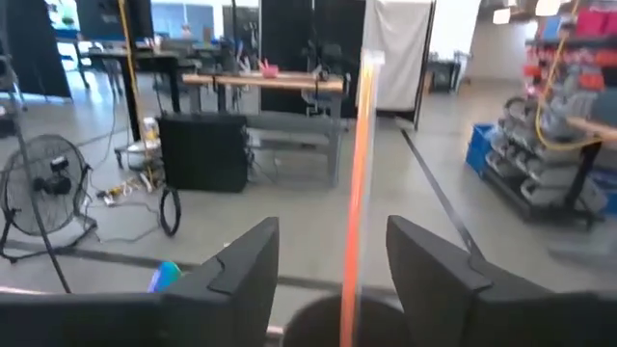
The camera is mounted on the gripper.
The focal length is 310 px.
Between pixel (450, 220) and pixel (190, 242), the more distant from the lens is pixel (450, 220).
Between pixel (419, 192) and pixel (442, 233), the more distant from the lens is pixel (419, 192).
Between pixel (386, 162) and pixel (131, 34), the more distant from the lens is pixel (386, 162).
